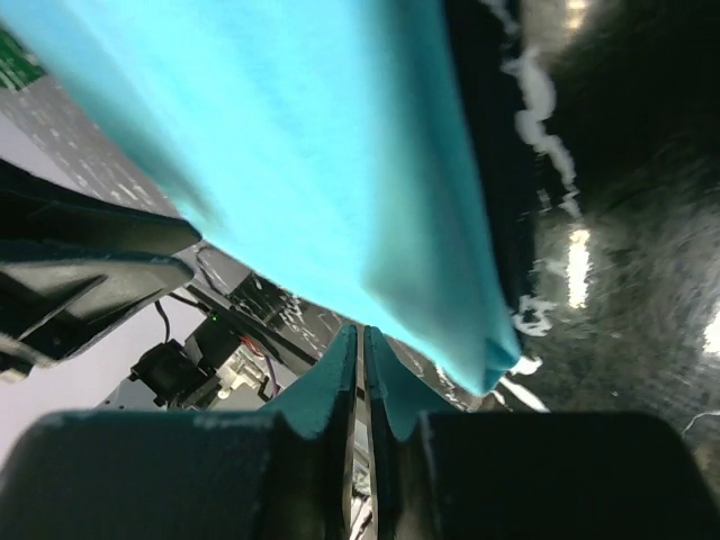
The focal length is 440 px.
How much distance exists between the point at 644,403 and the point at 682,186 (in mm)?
78

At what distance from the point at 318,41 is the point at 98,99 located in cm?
17.1

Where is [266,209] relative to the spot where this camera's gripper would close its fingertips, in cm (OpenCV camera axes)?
(-3.8, -4.5, 2.7)

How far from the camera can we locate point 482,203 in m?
0.101

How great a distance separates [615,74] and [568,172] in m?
0.020

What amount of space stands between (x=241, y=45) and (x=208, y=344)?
0.543 metres

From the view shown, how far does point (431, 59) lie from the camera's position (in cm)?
7.8

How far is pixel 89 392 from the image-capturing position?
80.6 centimetres

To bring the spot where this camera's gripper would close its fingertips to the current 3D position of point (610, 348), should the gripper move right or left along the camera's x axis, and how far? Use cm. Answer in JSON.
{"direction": "right", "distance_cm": 6.5}

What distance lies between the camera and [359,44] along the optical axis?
0.267 ft

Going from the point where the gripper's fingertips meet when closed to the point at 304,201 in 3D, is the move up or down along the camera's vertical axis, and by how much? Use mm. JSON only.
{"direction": "up", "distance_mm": 44}

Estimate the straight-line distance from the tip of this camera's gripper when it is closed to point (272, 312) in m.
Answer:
0.259

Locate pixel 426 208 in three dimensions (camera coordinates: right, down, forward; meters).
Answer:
(0.015, -0.016, 0.105)

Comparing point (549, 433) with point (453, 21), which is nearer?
point (549, 433)

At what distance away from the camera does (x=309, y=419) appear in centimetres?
7.3

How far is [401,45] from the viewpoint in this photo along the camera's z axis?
77 mm

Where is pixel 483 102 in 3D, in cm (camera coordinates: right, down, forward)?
(2.2, -3.2, 8.1)

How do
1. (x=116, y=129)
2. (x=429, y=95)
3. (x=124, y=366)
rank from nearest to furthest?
(x=429, y=95) → (x=116, y=129) → (x=124, y=366)

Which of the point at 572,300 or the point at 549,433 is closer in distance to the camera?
the point at 549,433

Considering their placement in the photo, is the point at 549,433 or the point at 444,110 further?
the point at 444,110

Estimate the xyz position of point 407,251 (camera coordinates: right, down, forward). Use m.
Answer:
(0.012, -0.007, 0.124)

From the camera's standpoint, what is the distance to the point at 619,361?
11.4 centimetres

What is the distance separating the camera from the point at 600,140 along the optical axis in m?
0.072

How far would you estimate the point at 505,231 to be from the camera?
10.5 centimetres

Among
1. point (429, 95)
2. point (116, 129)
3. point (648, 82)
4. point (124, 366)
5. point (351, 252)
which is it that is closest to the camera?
point (648, 82)

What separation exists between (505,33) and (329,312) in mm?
214
